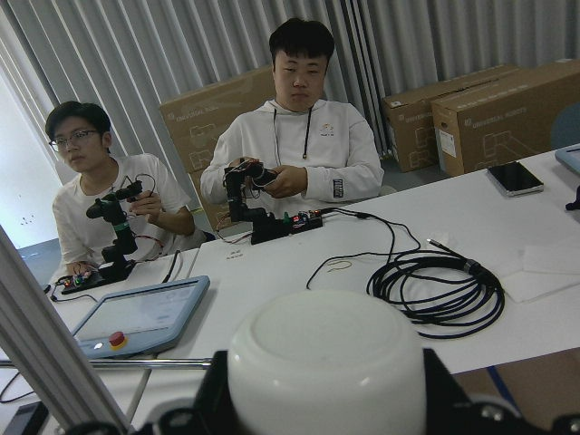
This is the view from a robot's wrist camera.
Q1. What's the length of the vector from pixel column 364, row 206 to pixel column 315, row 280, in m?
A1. 0.32 m

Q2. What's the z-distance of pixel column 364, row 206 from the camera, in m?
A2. 1.12 m

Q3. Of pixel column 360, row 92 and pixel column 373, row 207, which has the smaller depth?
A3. pixel column 373, row 207

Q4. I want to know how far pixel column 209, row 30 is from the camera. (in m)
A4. 2.93 m

